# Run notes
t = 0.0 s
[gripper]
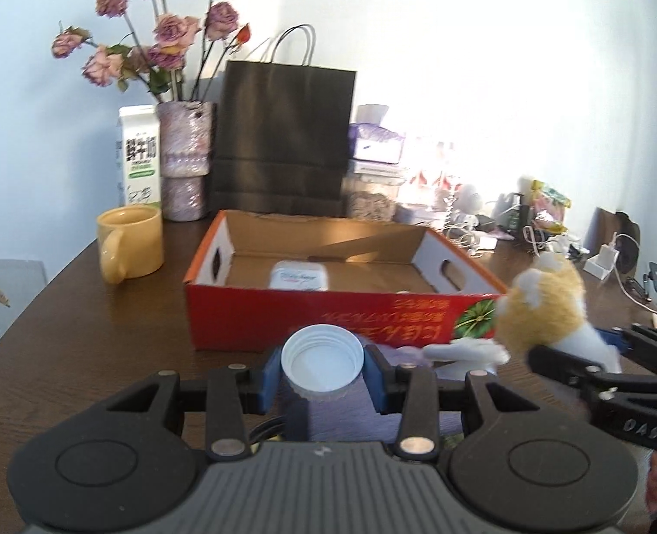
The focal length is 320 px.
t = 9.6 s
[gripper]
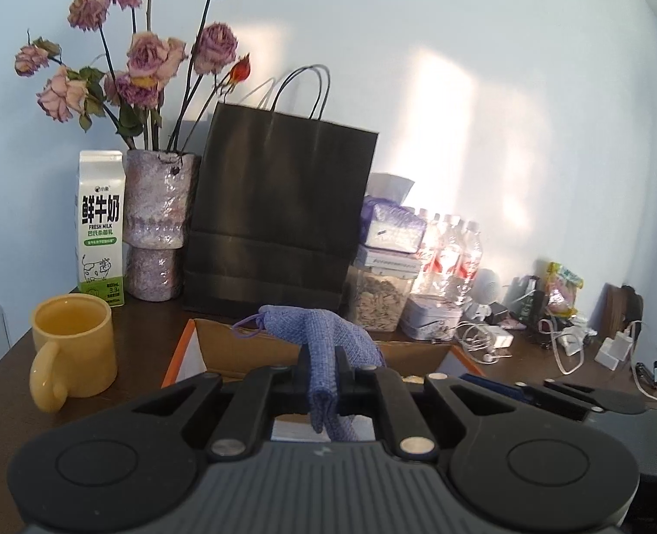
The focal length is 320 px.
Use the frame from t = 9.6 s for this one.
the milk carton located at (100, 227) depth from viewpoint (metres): 0.37
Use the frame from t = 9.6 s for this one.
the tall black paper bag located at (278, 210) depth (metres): 0.48
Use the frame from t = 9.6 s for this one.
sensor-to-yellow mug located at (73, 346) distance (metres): 0.22
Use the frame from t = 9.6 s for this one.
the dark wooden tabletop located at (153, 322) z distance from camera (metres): 0.42
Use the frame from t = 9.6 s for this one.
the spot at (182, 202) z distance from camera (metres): 0.45
